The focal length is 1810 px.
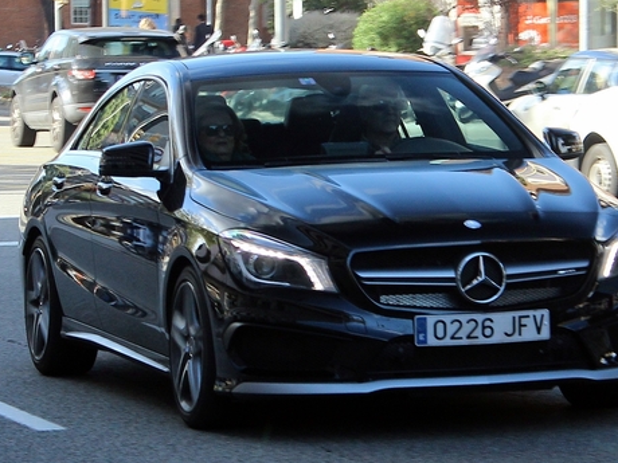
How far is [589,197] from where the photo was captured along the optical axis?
6.83m

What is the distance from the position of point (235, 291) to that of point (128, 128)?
1.99m

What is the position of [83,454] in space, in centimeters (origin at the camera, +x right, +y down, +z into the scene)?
(-79, 79, 640)

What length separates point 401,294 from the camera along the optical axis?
626 cm

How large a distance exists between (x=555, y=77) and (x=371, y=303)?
14.3 metres

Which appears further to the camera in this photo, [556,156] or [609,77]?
[609,77]

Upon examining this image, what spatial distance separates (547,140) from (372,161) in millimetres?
1114

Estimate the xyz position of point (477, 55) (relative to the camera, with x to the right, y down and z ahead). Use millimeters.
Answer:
(2428, -2535, 26093)

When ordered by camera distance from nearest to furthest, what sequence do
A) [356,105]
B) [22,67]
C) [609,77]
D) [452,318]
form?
[452,318] → [356,105] → [609,77] → [22,67]

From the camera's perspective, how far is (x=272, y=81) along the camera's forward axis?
7613mm

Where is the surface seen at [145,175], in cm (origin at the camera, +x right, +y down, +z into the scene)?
(-65, -23, 725)

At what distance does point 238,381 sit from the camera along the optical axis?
6383 millimetres

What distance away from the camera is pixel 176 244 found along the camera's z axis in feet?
22.5

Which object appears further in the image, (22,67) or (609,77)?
(22,67)

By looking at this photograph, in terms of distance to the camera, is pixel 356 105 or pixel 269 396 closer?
pixel 269 396

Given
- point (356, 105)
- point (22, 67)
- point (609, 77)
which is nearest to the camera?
point (356, 105)

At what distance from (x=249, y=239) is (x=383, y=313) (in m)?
0.55

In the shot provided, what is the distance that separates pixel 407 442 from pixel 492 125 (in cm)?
178

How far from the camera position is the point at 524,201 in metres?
6.62

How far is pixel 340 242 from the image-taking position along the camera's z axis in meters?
6.25

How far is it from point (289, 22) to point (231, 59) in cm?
5373

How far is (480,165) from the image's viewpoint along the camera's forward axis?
23.4ft

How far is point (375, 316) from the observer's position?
622 cm
